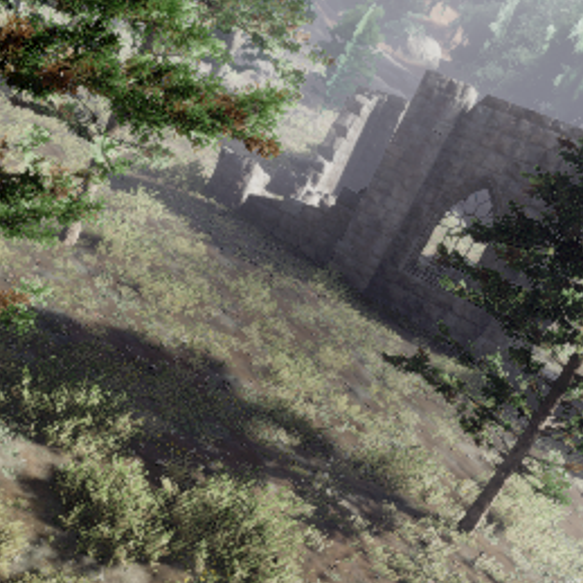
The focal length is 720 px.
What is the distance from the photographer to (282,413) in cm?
1354

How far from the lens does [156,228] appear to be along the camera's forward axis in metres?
19.6

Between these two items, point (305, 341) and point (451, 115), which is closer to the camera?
point (305, 341)

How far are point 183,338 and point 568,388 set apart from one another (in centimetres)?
676

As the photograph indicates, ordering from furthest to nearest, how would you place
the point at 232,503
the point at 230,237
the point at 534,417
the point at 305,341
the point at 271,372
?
1. the point at 230,237
2. the point at 305,341
3. the point at 271,372
4. the point at 534,417
5. the point at 232,503

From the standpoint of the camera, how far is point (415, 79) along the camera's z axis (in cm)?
7617

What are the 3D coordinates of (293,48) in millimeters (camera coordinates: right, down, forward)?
(-116, -4907, 15741)

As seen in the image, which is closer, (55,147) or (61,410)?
(61,410)

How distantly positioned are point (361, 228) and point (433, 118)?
3421mm

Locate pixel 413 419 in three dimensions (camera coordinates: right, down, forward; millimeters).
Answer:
(2407, 2734, 15710)

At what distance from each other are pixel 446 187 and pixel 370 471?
11.0 m

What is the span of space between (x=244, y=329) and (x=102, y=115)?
1529 cm

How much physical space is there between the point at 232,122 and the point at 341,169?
1062 inches

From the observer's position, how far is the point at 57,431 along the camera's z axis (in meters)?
9.66

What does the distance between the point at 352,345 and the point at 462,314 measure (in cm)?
502

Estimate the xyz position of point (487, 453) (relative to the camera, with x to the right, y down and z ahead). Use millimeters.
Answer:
(4068, 3575, 16529)

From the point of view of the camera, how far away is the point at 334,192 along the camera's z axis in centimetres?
3272

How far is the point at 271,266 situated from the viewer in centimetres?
1985

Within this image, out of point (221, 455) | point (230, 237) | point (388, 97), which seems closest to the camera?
point (221, 455)

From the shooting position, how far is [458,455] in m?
15.6

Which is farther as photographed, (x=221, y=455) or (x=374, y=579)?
(x=221, y=455)

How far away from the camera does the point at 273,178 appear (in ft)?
93.0

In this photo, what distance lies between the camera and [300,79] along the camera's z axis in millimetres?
16547
